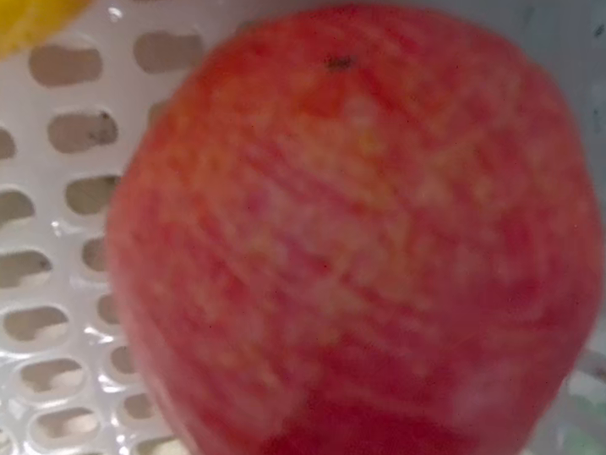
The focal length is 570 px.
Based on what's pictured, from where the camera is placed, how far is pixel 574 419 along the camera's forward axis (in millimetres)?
92

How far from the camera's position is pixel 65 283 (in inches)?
4.01

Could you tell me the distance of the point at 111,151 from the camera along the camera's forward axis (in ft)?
0.324

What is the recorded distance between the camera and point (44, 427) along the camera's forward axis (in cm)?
10.6

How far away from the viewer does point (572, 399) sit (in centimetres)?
9.2
